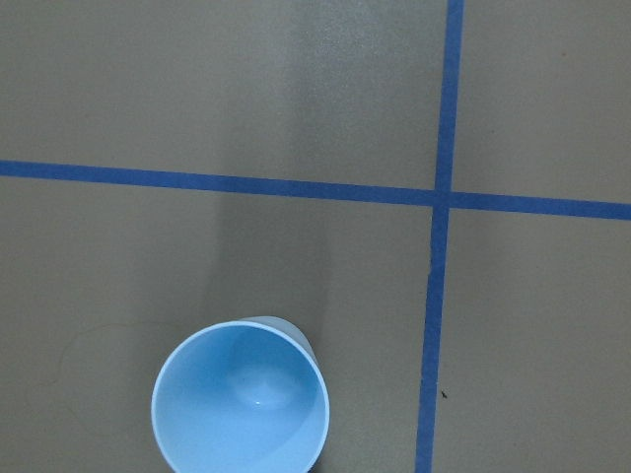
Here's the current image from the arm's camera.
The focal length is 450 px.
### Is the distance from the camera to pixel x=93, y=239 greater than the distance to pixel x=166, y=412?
Yes.

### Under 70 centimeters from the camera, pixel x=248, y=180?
Yes.

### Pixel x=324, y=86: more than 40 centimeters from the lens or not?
No.

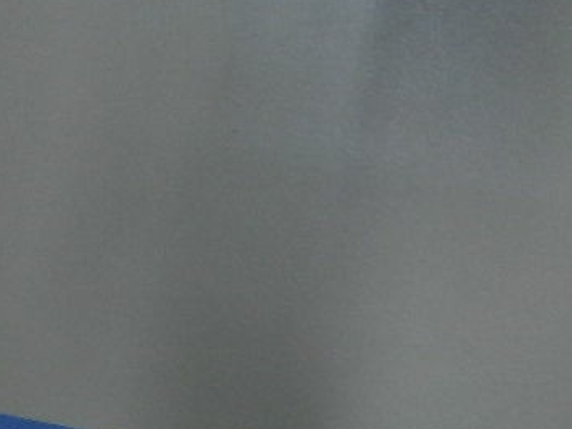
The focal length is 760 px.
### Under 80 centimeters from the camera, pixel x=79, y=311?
Yes.

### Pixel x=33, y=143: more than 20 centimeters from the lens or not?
Yes.

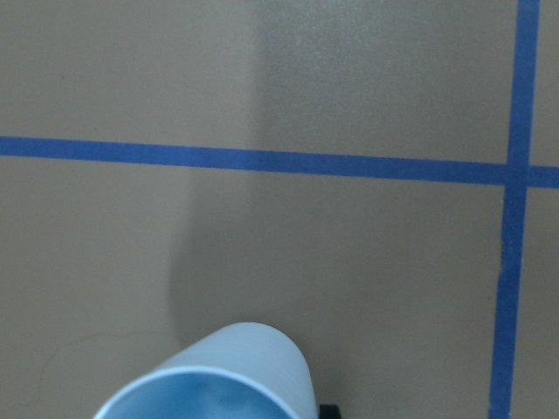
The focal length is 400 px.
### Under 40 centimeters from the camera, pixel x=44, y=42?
Yes.

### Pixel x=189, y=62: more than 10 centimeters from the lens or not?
Yes.

